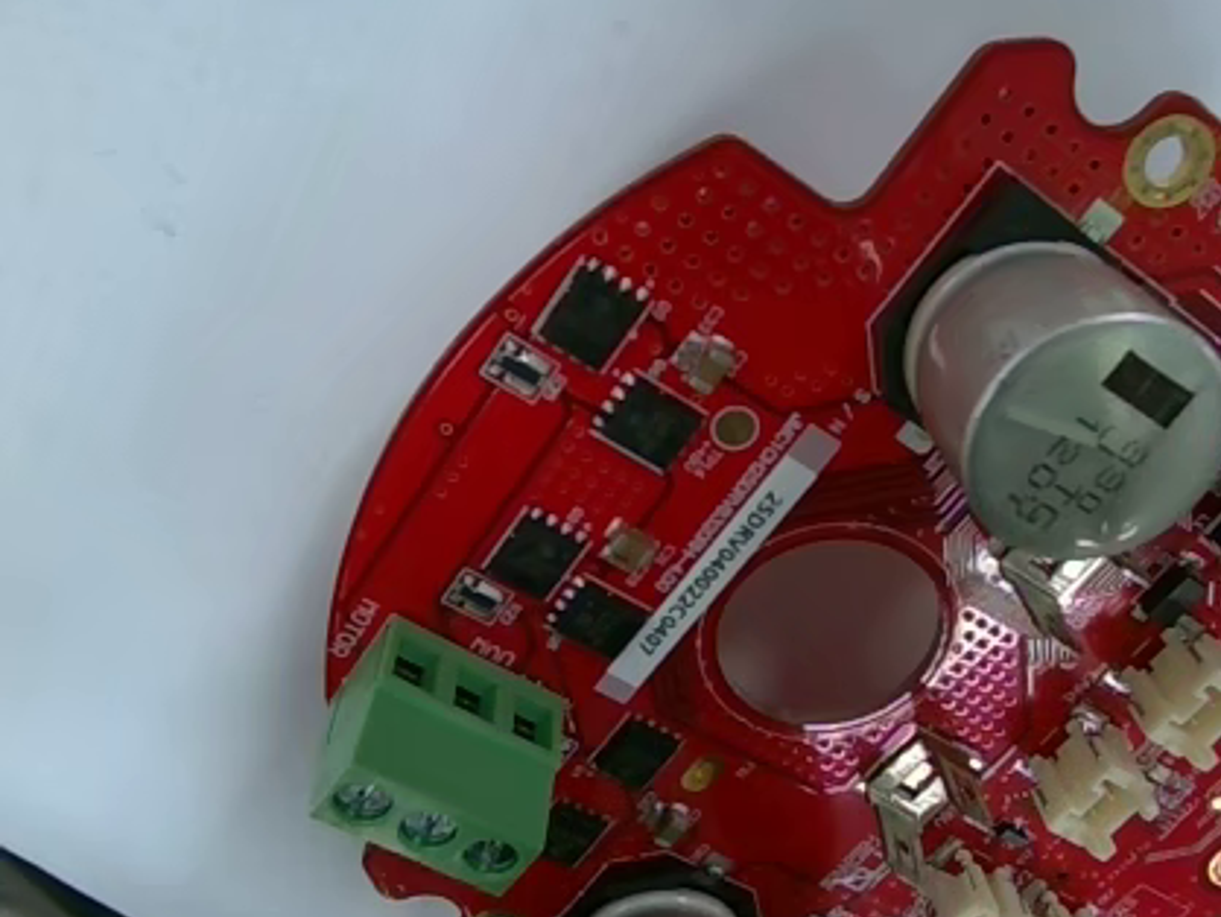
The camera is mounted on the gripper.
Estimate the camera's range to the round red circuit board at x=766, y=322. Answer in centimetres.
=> 9.6 cm
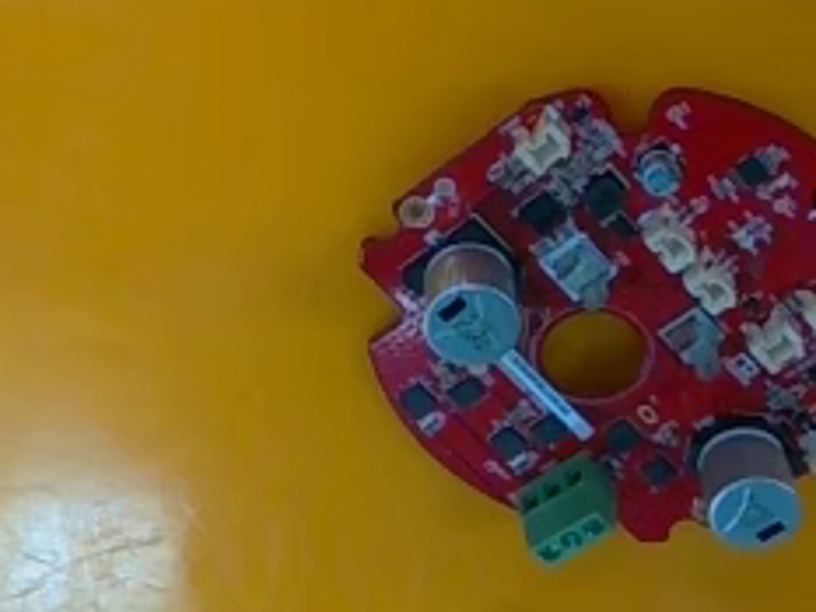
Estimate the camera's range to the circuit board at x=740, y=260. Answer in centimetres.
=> 23.3 cm
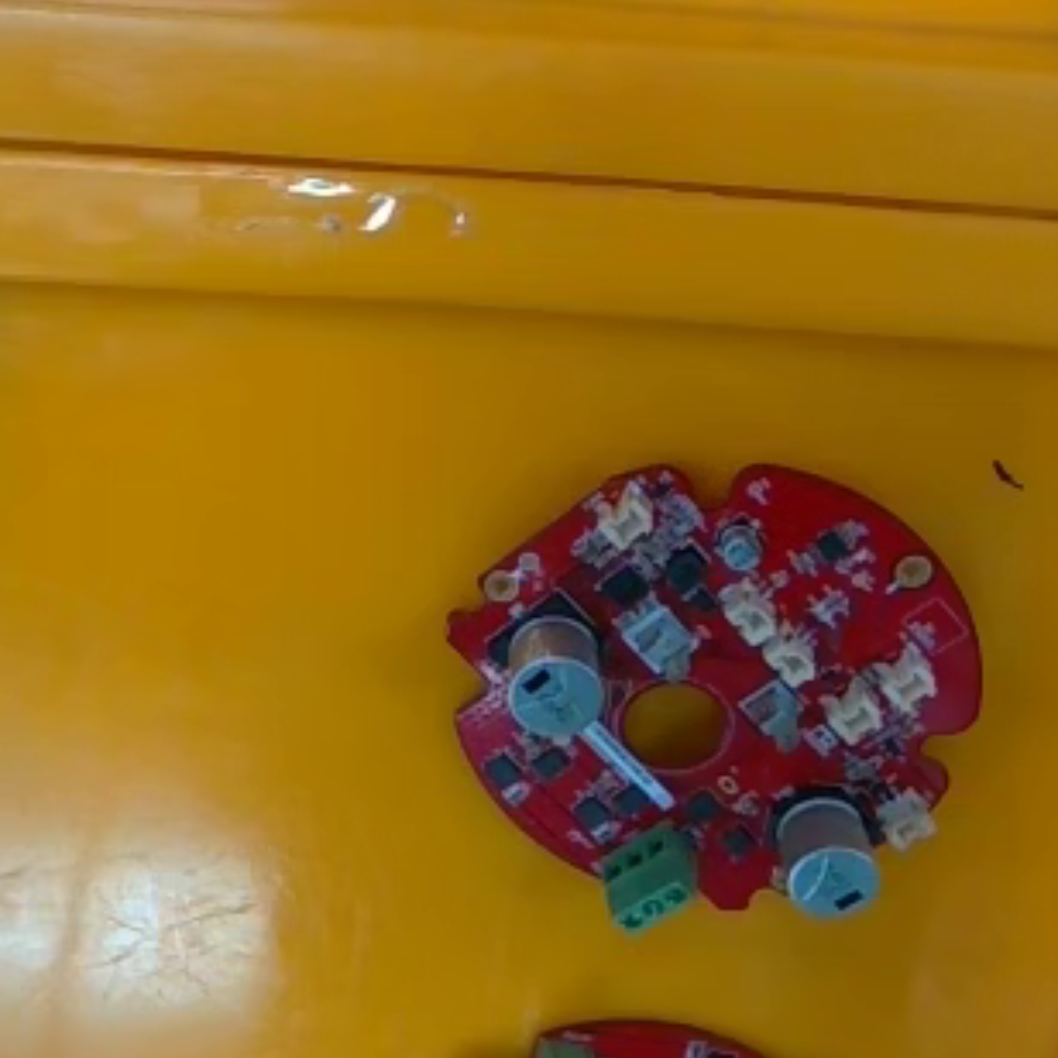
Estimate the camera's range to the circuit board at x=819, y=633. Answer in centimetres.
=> 23.3 cm
